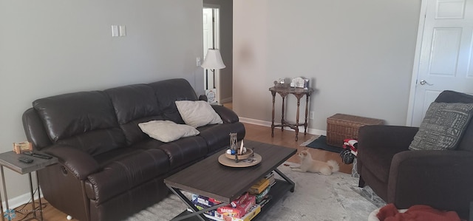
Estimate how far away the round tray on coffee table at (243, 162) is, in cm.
264.5
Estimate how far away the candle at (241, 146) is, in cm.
277.1
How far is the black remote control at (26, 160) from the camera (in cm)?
239.5
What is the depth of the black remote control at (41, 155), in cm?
248.0
